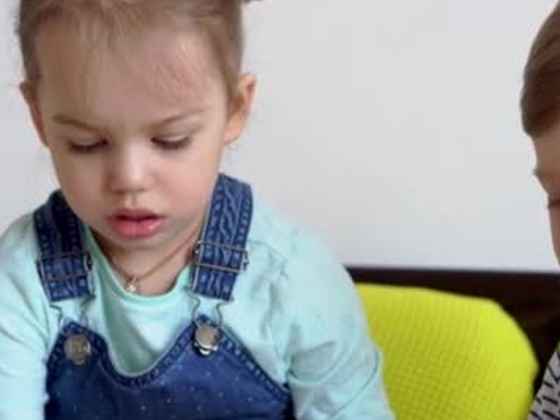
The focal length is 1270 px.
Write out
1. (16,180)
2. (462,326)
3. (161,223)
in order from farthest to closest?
1. (16,180)
2. (462,326)
3. (161,223)

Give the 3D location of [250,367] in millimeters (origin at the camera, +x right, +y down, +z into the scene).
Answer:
(-28, 145, 1175)

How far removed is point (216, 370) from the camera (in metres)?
1.16

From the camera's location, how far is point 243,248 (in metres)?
1.18

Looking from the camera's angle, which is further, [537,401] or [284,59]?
[284,59]

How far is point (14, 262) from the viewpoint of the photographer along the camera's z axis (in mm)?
1178

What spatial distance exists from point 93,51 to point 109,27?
0.02 metres

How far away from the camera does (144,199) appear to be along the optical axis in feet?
3.49

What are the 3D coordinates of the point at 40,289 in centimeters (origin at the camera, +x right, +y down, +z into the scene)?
(-22, 7, 117)

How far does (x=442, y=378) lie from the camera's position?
1404 mm

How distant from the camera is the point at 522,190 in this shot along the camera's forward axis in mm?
1558

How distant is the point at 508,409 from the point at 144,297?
0.45m

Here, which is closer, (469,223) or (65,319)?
(65,319)

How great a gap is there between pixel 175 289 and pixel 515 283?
55 centimetres

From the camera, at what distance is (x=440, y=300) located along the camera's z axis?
4.84ft

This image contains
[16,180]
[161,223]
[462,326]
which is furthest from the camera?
[16,180]

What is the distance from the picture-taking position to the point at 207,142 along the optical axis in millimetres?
1079

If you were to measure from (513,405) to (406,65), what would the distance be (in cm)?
46

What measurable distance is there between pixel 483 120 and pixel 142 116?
0.64m

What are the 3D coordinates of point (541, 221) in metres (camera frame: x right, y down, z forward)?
(0.32, 0.01, 1.56)

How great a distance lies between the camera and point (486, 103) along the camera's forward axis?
1.56 m

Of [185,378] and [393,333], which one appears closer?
[185,378]

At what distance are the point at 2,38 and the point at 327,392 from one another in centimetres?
85
